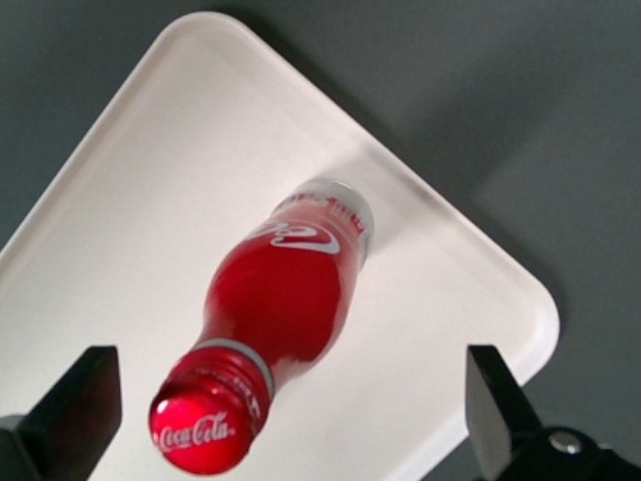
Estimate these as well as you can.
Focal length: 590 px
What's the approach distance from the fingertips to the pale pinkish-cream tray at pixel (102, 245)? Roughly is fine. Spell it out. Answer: Seven inches
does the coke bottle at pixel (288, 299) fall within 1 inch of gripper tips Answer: No
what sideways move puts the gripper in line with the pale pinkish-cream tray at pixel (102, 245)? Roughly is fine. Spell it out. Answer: Five inches to the left
